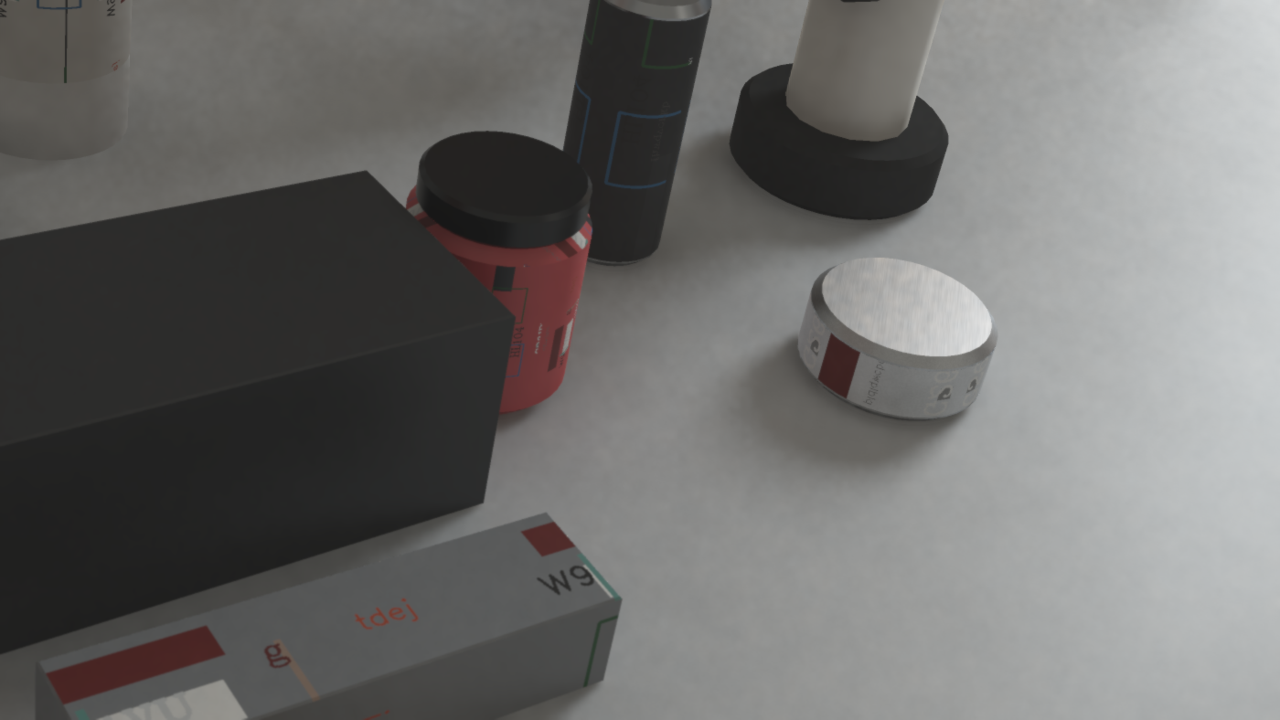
distance from camera to the can near [897, 339] (millimetres) = 837
3D distance between the can near [897, 339] and the spot at [250, 184] (millimetres) = 312
the spot at [237, 284] camera range (millimetres) = 686
nearest to cam (the spot at [136, 415]|the spot at [250, 184]) = spot at [136, 415]
the spot at [559, 714] depth value (millimetres) = 669
